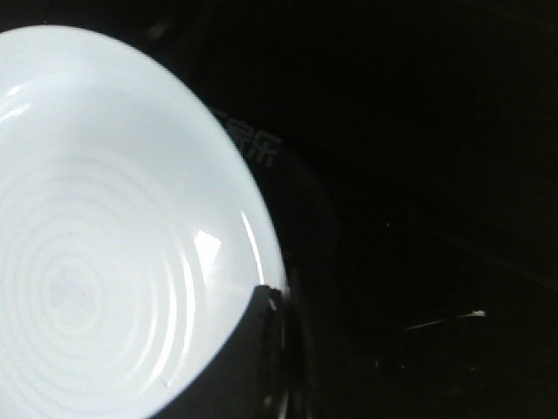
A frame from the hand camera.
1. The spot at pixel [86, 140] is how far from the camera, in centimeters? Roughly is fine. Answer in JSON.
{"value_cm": 14}
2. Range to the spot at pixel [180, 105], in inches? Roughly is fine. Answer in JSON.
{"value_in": 5}
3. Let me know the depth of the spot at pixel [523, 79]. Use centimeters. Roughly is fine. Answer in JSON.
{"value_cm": 18}
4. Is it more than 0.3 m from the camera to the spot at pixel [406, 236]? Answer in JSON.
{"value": false}
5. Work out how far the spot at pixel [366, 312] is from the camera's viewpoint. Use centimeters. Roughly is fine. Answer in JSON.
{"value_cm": 19}
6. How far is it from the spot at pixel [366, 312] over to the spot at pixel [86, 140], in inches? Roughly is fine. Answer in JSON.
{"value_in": 5}
